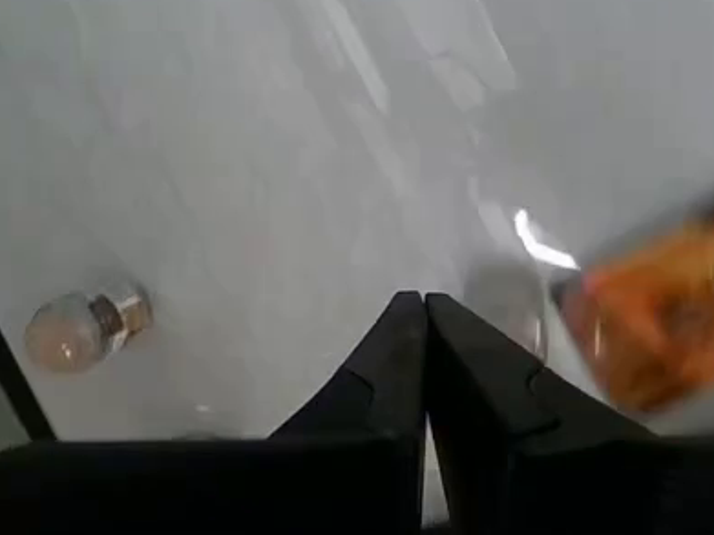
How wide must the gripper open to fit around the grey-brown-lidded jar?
around 0.038 m
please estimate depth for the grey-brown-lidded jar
around 0.300 m
